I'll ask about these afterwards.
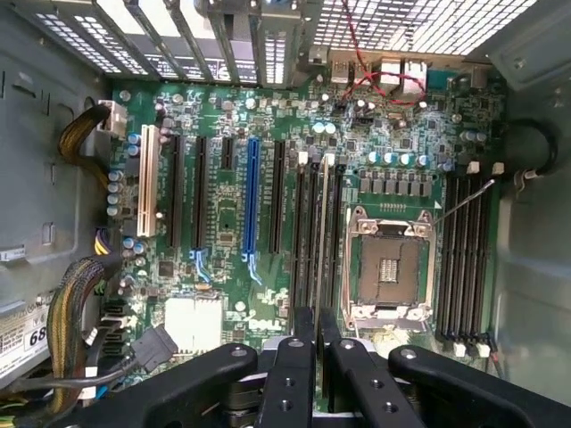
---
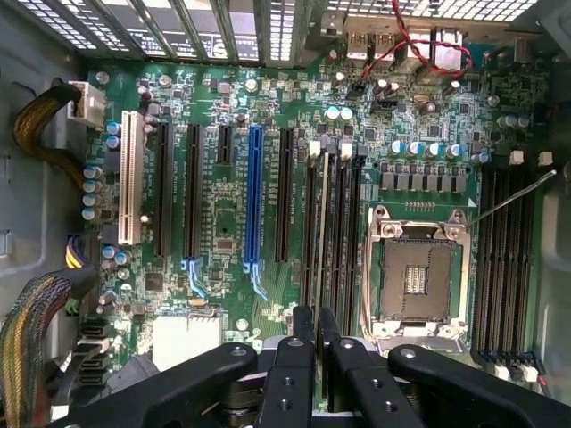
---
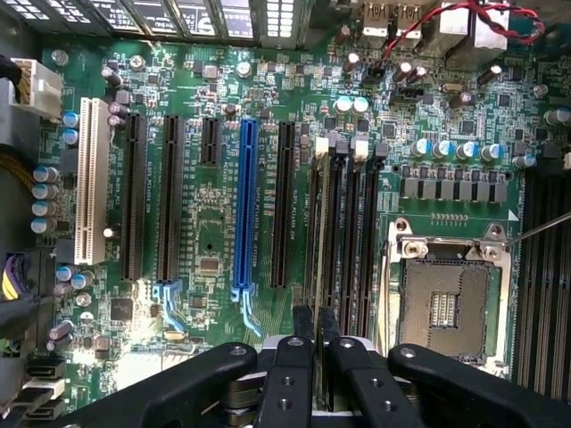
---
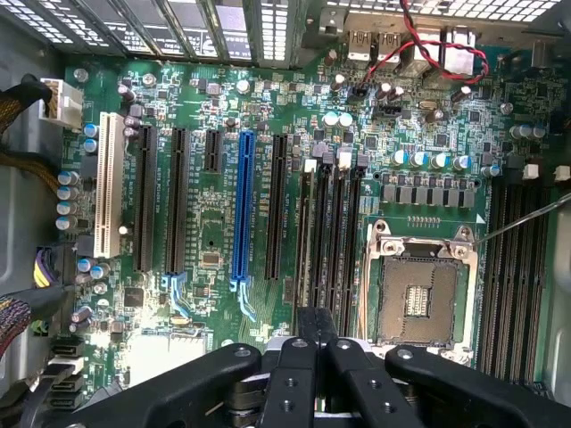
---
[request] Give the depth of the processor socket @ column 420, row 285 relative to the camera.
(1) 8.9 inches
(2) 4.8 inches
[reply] 1
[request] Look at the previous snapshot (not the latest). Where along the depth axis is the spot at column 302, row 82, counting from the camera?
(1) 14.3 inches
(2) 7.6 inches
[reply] 2
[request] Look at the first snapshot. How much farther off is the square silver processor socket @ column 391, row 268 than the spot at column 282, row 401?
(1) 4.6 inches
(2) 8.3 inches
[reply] 2
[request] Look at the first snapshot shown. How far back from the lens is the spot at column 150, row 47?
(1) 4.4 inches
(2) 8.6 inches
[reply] 2
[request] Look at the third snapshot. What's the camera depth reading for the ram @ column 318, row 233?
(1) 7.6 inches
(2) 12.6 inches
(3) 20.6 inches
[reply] 1
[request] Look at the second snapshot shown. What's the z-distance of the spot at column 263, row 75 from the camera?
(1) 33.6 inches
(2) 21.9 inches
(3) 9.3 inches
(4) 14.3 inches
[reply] 3
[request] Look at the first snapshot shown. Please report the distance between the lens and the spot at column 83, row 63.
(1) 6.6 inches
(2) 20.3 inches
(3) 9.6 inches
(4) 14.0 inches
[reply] 3
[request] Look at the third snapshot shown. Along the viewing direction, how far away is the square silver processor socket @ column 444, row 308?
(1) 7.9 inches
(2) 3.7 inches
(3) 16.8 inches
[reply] 1
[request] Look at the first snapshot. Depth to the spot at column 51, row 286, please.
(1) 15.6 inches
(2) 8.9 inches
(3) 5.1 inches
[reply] 2
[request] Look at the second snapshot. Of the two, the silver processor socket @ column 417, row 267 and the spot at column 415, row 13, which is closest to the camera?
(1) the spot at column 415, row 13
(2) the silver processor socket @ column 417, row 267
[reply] 1
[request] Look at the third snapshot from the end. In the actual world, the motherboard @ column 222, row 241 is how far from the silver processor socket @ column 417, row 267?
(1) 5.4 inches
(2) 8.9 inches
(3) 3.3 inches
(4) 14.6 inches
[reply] 1
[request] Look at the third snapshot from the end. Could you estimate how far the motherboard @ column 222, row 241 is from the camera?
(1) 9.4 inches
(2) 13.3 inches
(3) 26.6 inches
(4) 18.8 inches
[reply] 1
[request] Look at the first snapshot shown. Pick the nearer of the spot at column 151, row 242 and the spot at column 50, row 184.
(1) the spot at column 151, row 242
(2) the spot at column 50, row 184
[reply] 2
